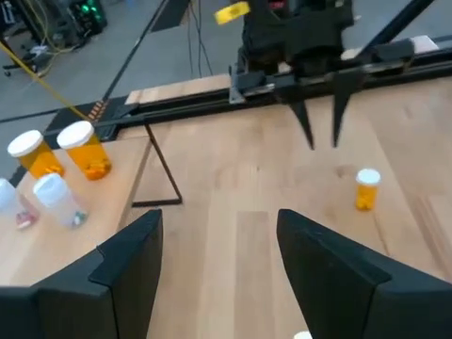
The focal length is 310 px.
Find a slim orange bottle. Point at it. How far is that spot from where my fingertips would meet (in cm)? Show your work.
Where the fingertips would meet: pixel (219, 225), depth ≈ 11.0 cm
Slim orange bottle: pixel (76, 139), depth ≈ 35.4 cm
Forward = object depth - fingertip depth = 35.4 - 11.0 = 24.4 cm
Right of the fingertips ≈ -14.3 cm
Down from the fingertips ≈ -5.7 cm
Distance = √(forward² + right² + down²) = √(24.4² + (-14.3)² + (-5.7)²) = 28.9 cm
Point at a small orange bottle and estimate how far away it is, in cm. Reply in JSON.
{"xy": [369, 177], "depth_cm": 38.5}
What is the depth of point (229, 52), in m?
2.795
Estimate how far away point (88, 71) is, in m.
3.410
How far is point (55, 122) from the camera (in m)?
2.740
